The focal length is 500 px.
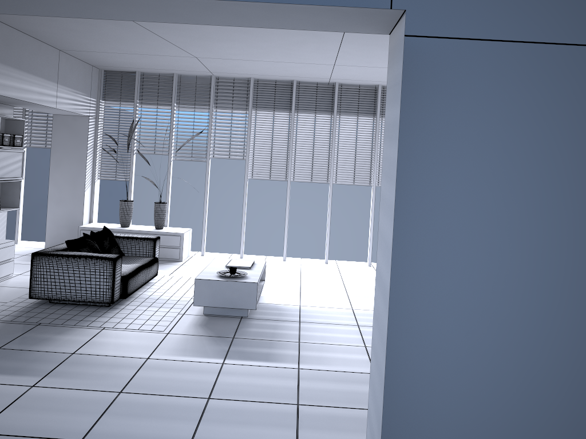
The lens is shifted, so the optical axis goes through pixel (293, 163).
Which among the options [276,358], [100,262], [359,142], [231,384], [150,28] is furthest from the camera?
[359,142]

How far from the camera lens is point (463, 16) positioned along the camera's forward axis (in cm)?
227

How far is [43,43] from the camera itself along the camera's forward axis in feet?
22.0

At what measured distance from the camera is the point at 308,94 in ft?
28.2

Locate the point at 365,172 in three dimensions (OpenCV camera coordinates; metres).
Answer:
(1.23, 0.16, 8.57)

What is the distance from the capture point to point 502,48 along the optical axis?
226 centimetres

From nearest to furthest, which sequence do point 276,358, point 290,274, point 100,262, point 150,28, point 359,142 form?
point 276,358, point 100,262, point 150,28, point 290,274, point 359,142

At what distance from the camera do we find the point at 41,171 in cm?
1563

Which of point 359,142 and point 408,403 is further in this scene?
point 359,142

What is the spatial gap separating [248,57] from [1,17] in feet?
9.63

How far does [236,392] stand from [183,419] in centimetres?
50

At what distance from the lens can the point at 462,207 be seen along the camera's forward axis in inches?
89.1

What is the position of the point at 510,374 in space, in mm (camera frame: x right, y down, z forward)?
(971, 943, 2254)

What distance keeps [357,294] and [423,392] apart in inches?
168

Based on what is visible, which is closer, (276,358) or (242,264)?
(276,358)

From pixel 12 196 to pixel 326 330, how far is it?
4.80 meters

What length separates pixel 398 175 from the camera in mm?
2270

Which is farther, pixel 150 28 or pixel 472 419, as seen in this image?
pixel 150 28

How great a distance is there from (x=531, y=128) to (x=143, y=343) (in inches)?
141

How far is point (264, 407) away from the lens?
333cm

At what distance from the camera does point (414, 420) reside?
2.26 m

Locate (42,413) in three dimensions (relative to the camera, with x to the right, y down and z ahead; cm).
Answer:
(-153, 153, 309)

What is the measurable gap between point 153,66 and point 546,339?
23.2 ft
